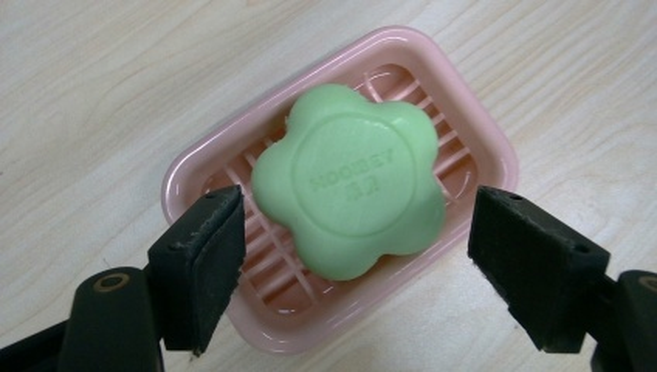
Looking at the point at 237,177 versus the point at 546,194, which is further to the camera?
the point at 546,194

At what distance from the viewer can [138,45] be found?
161 mm

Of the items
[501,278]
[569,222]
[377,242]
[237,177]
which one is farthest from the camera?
[569,222]

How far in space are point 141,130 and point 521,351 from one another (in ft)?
0.663

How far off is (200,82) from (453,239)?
0.133 metres

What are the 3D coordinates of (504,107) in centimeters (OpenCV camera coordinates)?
(8.7, -3.8, 16.3)

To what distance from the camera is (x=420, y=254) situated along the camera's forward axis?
121 millimetres

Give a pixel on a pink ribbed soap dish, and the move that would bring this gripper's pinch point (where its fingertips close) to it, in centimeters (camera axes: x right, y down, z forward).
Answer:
(481, 127), offset (4.9, -2.9, 1.7)

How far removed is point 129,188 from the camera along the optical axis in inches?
6.06

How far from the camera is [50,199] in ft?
0.501

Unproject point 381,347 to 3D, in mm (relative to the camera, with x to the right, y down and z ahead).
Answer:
(24, 72, 149)

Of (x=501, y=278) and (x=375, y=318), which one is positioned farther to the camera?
(x=375, y=318)

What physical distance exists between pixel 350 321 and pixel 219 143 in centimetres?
8.2

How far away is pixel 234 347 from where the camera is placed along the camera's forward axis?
147 millimetres

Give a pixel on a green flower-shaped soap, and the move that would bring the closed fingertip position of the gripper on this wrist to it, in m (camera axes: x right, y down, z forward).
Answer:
(350, 180), offset (-0.003, -0.008, -0.009)

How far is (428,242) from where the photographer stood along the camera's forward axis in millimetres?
109

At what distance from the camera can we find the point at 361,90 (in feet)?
0.485

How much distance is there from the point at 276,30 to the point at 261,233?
0.099 meters

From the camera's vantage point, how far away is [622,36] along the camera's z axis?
169 mm
